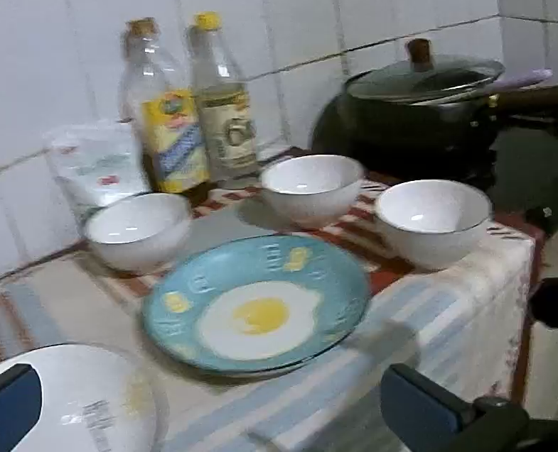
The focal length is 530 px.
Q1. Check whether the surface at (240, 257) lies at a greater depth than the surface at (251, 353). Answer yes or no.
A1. yes

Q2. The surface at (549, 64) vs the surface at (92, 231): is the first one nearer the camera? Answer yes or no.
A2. no

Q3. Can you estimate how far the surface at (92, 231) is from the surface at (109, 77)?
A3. ~21.8 centimeters

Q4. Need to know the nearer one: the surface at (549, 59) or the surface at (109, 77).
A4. Looks like the surface at (109, 77).

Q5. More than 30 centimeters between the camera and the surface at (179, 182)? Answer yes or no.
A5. yes

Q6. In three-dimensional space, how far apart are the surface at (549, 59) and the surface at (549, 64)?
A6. Just about 1.3 centimeters.

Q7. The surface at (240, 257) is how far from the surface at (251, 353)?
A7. I get 13.2 centimeters.

